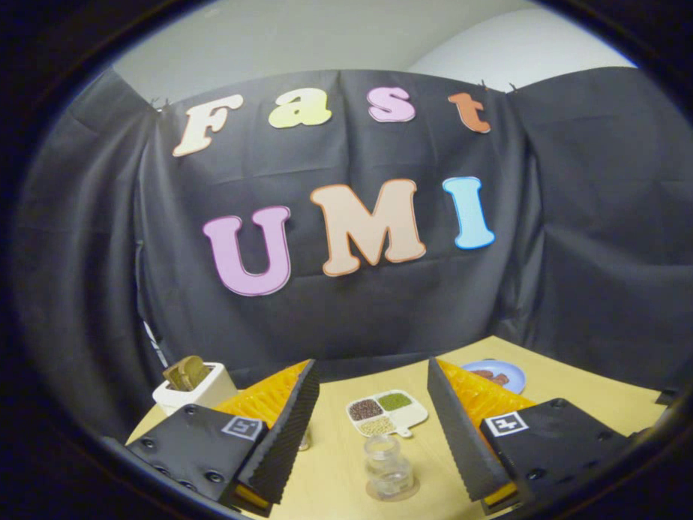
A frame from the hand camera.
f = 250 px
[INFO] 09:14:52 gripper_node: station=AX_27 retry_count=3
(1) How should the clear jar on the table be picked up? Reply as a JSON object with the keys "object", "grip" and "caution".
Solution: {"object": "clear jar", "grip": "close the fingers gently around the sides of its body and lift straight up", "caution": "it looks like glass, so avoid squeezing hard or knocking it over"}
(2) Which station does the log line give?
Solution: The log line gives the station as AX_27.
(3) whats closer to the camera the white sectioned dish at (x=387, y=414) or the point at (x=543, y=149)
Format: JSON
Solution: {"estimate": "white sectioned dish at (x=387, y=414)"}
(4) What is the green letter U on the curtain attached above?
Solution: The letter U is not green but pinkish purple, and it hangs above the table.
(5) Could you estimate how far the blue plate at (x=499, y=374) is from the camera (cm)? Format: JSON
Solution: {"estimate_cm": 46.6}
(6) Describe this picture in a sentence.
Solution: A two-fingered gripper reaches over a light wooden table holding a glass jar, a sectioned dish and a few other items, in front of a black curtain decorated with colourful letters.
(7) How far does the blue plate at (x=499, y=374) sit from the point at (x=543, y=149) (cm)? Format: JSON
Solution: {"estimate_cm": 127.5}
